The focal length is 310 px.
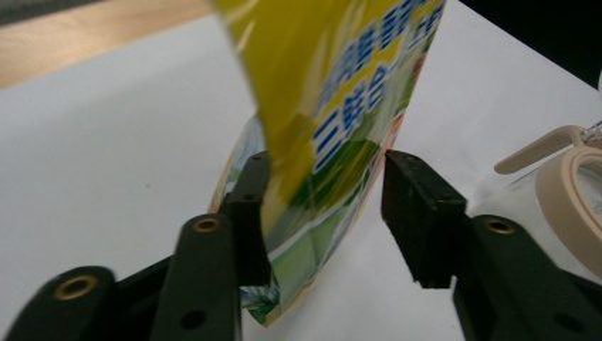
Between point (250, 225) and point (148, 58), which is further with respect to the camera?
point (148, 58)

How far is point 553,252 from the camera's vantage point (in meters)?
0.159

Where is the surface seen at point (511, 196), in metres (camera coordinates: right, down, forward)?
(0.134, 0.016, 0.194)

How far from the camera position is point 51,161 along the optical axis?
18.7 centimetres

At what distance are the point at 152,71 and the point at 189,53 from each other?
3.7 cm

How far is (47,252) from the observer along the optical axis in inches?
6.38

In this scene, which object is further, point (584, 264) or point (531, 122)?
point (531, 122)

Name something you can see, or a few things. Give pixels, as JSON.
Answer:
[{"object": "pouch", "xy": [334, 107]}]

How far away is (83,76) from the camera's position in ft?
0.740

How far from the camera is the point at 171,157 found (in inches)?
8.23

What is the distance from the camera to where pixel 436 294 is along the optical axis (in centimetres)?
20.7

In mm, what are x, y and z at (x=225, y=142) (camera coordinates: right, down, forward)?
(-56, -20, 226)

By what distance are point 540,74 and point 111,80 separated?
0.491 m

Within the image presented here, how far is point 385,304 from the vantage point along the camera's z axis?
194mm

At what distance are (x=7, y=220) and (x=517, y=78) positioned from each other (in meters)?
0.500

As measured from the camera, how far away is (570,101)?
38.5 centimetres

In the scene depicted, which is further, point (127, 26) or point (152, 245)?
point (127, 26)

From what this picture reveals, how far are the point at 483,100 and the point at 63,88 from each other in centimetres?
39.0
